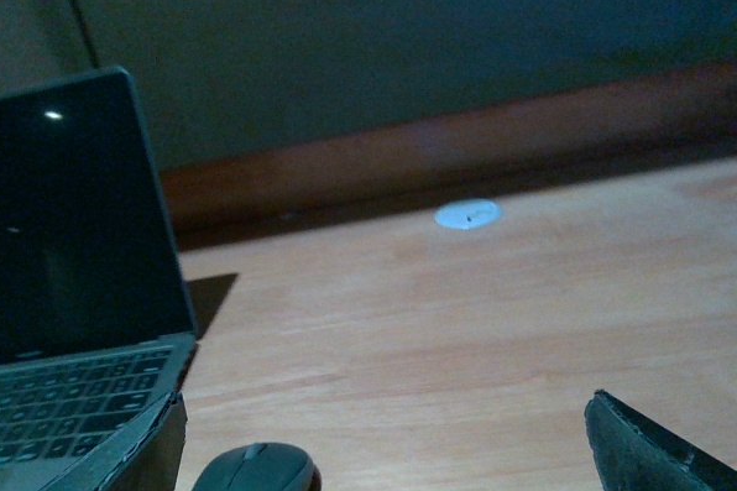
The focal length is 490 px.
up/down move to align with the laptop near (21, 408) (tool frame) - down: 170 mm
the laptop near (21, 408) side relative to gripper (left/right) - left
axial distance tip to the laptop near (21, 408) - 184 mm
